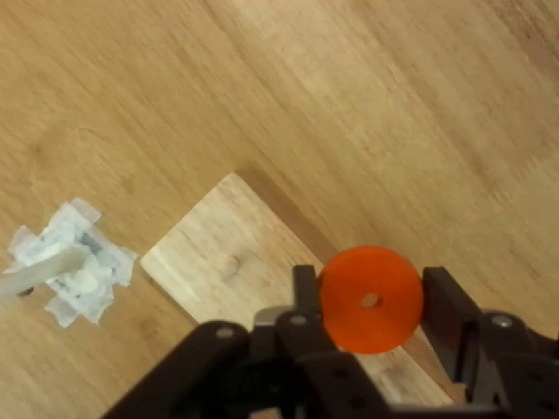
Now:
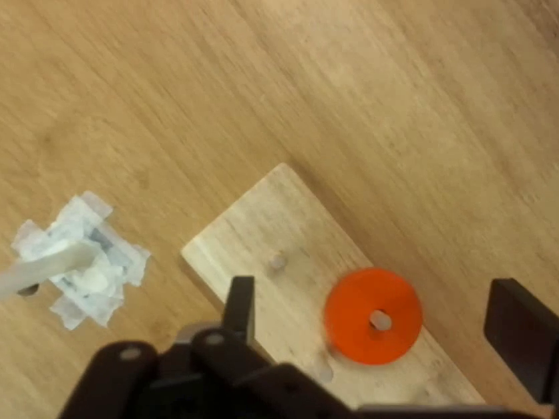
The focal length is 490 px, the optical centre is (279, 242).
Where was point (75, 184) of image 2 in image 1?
[65, 191]
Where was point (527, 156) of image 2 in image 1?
[501, 156]
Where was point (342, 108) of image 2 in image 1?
[318, 114]
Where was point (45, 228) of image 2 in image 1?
[38, 233]
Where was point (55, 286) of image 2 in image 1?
[50, 287]
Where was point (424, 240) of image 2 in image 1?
[399, 239]
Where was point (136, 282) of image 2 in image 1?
[124, 282]
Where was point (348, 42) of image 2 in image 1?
[324, 49]
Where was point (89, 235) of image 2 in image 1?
[80, 239]
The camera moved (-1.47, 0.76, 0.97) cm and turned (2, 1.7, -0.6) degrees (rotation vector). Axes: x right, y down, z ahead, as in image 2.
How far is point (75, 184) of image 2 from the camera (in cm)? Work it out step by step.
Match in image 1: (65, 191)
Lens distortion: small
Corrected for the turn = (65, 191) rotated by (-2, -1.7, 0.6) degrees = (49, 205)
Disparity in x = 49 - 75 = -26 px
Pixels from centre = 49 - 279 = -230 px
Depth = (focal length · move right - pixels from centre · move ahead) / disparity = (490 · (-1.47) - (-230) · 0.97) / (-26) = (-720.3 - (-223.1)) / (-26) = -497.2 / (-26) = 19.1 cm
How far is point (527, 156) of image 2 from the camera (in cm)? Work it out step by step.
Match in image 1: (501, 156)
Lens distortion: small
Corrected for the turn = (501, 156) rotated by (-2, -1.7, 0.6) degrees = (483, 177)
Disparity in x = 483 - 527 = -44 px
Pixels from centre = 483 - 279 = 204 px
Depth = (focal length · move right - pixels from centre · move ahead) / disparity = (490 · (-1.47) - 204 · 0.97) / (-44) = (-720.3 - 197.88) / (-44) = -918.18 / (-44) = 20.9 cm
